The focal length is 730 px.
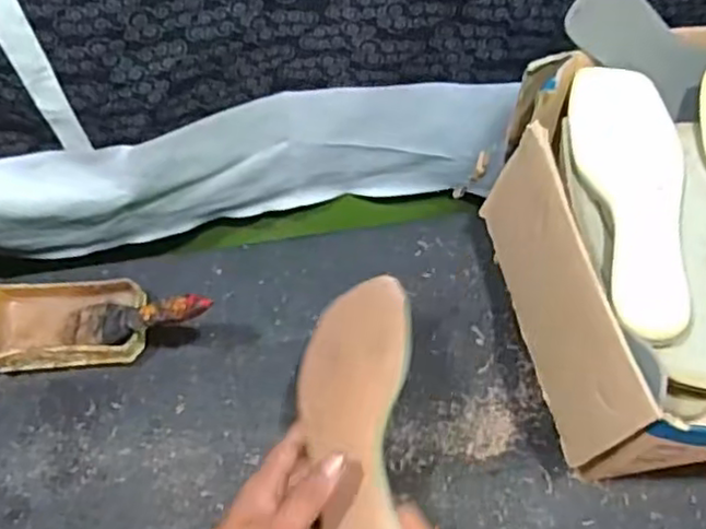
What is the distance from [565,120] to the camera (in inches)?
23.51

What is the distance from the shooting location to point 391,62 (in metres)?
0.795

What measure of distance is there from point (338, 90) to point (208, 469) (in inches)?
17.62

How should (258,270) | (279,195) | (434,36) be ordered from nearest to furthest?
(258,270)
(434,36)
(279,195)

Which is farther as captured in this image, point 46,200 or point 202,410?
point 46,200

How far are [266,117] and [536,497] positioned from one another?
514 mm

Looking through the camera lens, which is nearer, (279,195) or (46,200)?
(46,200)

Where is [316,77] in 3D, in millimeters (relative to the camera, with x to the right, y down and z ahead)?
(-41, -208, 814)

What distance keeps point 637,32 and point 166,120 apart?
0.471 meters

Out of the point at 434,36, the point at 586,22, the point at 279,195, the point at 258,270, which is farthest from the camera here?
the point at 279,195

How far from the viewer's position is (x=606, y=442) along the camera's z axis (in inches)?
19.31

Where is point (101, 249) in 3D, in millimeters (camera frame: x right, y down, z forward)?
(-336, -20, 976)

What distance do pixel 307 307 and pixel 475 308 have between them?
15.4 centimetres

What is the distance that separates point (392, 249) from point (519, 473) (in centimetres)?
22.9

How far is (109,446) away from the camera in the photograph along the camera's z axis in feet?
2.059

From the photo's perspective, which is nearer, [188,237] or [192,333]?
[192,333]

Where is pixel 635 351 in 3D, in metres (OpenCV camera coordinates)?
(0.178, 0.055, 0.461)

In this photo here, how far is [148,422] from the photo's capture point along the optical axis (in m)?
0.633

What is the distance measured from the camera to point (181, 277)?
666 millimetres

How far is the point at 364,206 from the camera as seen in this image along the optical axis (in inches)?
41.05

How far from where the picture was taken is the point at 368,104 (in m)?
0.857

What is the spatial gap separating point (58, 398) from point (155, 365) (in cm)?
8.5

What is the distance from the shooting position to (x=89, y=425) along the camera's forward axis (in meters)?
0.628
